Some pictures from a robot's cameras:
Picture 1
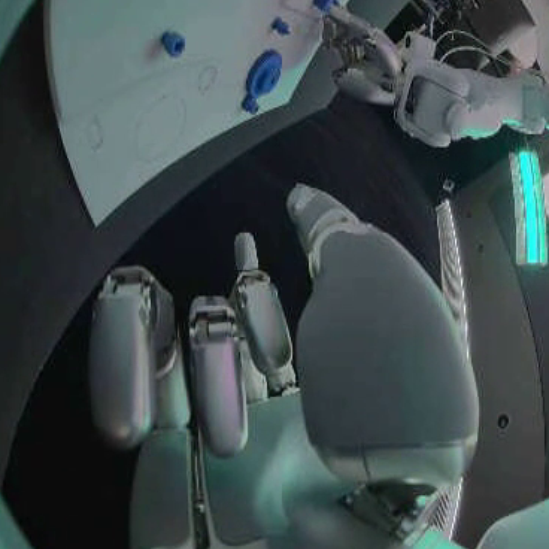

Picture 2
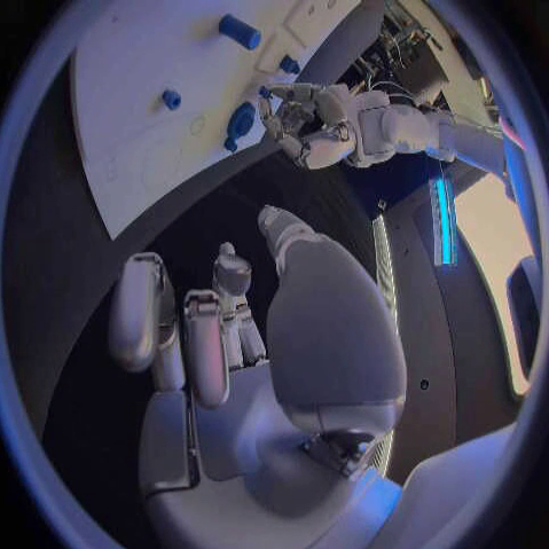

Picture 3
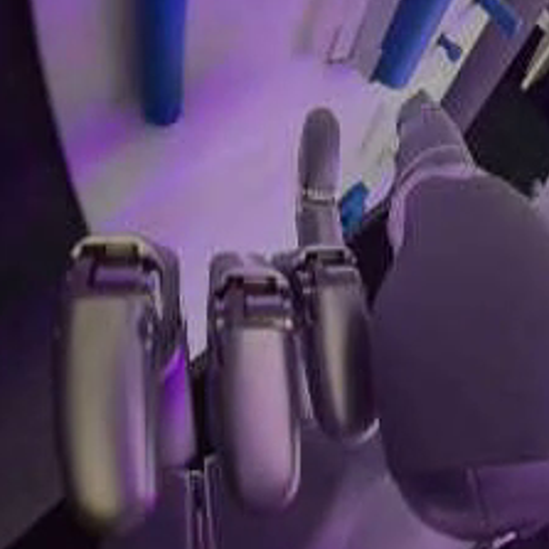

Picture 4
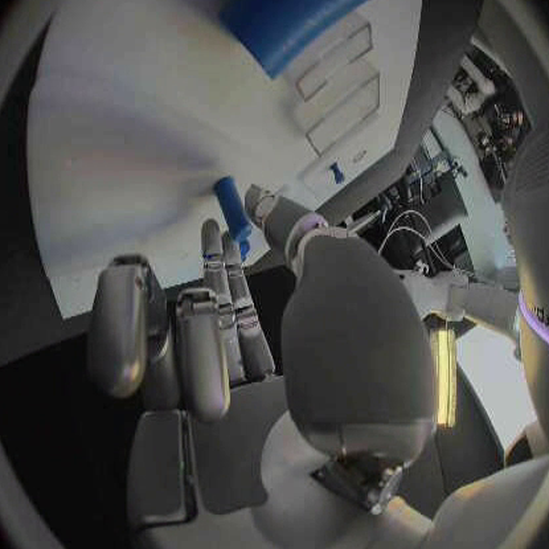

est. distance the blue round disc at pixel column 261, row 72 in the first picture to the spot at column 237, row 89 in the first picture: 35 millimetres
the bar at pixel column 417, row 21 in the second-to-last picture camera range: 129 millimetres
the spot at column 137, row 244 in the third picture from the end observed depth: 212 millimetres
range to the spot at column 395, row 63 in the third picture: 150 millimetres
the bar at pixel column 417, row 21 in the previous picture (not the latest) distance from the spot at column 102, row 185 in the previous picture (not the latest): 152 millimetres
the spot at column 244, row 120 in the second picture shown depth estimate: 212 millimetres
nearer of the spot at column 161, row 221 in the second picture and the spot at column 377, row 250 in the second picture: the spot at column 161, row 221 in the second picture
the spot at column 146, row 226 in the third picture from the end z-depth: 215 millimetres
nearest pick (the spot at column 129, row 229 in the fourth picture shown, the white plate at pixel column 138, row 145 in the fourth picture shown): the white plate at pixel column 138, row 145 in the fourth picture shown
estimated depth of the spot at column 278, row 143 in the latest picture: 134 millimetres
